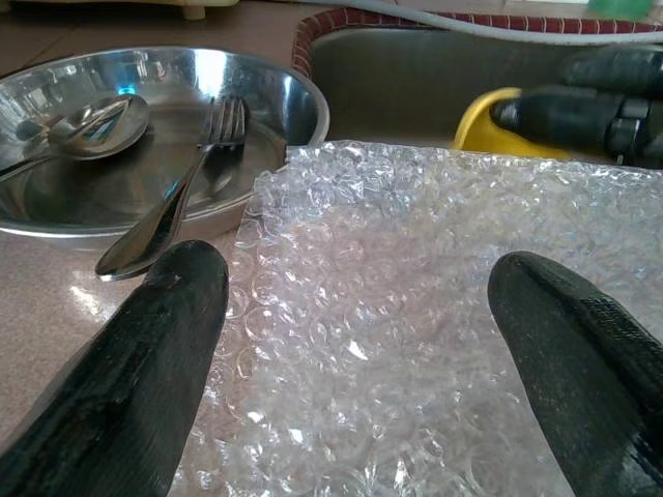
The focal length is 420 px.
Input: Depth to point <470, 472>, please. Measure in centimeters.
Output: It's roughly 9.4 centimeters from the lens.
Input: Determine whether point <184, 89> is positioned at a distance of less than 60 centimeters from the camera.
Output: yes
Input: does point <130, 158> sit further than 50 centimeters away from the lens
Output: no
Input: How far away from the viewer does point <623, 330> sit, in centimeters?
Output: 6.6 centimeters from the camera.
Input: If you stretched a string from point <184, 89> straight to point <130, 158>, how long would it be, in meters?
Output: They're about 0.053 meters apart.
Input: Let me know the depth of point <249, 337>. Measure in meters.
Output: Roughly 0.115 meters from the viewpoint.
